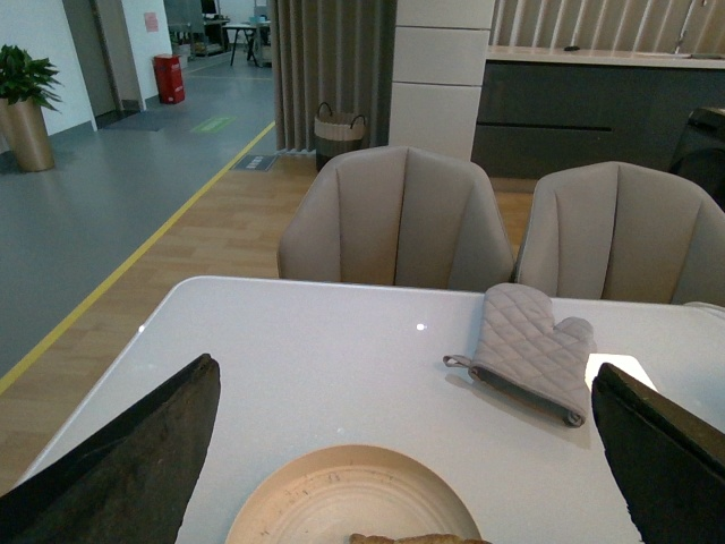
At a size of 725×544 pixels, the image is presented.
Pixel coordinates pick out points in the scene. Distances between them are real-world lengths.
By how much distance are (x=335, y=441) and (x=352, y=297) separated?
320mm

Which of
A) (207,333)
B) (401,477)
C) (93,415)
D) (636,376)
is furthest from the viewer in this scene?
(207,333)

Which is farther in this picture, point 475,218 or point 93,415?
point 475,218

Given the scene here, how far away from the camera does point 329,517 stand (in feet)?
1.40

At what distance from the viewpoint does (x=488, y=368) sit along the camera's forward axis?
55.9 cm

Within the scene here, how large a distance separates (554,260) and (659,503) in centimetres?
84.7

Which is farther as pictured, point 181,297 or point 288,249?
point 288,249

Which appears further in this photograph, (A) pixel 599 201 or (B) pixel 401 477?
(A) pixel 599 201

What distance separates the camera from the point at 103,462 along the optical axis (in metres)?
0.07

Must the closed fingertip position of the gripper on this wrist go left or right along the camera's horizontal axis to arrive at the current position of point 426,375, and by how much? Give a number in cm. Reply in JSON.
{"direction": "right", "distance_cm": 7.6}

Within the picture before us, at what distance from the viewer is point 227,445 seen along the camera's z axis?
50.2 cm

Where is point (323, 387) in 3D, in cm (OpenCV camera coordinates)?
(-5.0, 14.0, 58.4)

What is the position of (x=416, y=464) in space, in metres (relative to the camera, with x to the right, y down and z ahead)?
(0.054, 0.183, 0.445)

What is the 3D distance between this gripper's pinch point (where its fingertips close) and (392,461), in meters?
0.39

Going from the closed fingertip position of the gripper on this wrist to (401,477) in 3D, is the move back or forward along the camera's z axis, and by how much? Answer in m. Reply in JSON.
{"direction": "forward", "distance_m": 0.347}

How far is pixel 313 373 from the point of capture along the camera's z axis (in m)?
0.61

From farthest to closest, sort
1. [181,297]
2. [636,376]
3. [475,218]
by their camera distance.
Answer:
[475,218] → [181,297] → [636,376]

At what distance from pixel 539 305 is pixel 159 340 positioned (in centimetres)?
57.6

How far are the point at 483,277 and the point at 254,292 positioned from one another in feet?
1.42

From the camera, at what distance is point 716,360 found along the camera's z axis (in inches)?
24.99

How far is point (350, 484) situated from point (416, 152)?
2.071ft

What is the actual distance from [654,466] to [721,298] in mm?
985

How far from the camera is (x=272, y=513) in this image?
0.42m

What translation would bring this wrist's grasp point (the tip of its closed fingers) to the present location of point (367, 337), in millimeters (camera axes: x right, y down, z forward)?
(-1, 66, 573)

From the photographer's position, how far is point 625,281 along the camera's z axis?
0.90 meters

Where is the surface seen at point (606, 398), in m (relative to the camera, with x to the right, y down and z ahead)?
(0.051, 0.025, 0.094)

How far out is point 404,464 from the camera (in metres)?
0.45
